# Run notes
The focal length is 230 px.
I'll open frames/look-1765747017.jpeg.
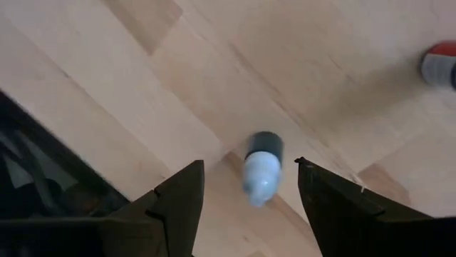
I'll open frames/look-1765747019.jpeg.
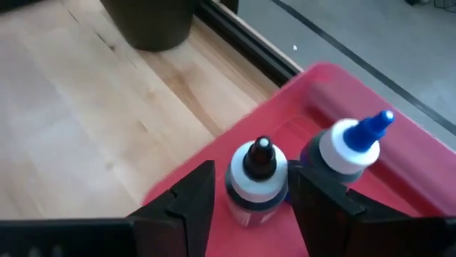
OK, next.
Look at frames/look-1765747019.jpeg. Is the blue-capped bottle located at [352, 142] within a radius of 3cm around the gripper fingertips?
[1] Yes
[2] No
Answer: 2
